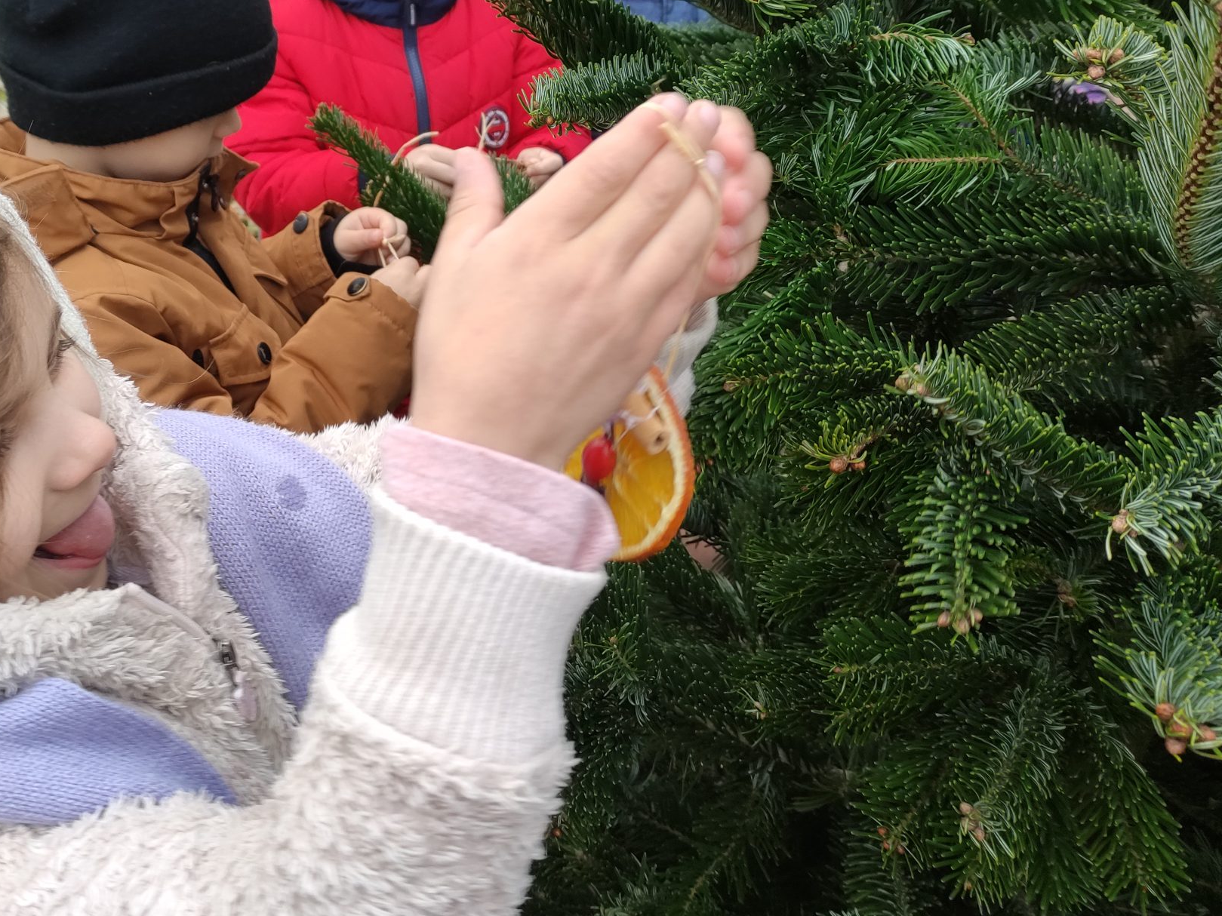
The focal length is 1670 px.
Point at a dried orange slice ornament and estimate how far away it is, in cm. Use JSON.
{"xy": [641, 468], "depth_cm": 70.7}
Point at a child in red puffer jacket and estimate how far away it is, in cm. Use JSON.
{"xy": [383, 7], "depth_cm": 167.5}
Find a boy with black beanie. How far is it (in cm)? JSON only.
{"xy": [166, 170], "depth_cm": 122.1}
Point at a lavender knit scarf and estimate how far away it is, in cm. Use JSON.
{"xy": [63, 720], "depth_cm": 71.7}
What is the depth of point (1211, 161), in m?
0.568
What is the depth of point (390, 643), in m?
0.609
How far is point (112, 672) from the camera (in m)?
0.754
